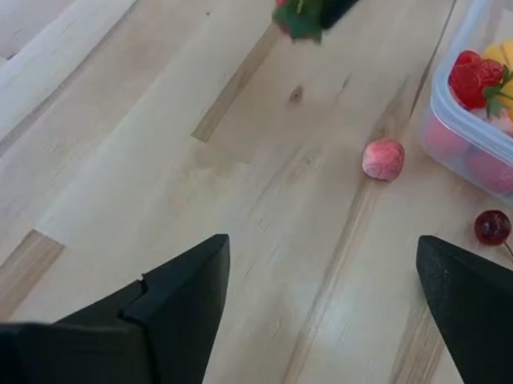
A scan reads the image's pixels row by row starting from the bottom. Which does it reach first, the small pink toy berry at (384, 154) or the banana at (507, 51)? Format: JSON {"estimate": "the small pink toy berry"}
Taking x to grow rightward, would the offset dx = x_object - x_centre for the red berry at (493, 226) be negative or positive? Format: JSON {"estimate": "positive"}
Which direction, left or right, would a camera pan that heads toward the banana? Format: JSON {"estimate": "right"}
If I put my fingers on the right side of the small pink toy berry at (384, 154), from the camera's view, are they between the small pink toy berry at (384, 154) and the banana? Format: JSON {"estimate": "yes"}
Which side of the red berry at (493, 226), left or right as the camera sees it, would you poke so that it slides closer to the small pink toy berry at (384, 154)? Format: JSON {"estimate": "right"}
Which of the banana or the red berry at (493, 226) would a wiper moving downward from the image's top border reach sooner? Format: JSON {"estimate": "the banana"}
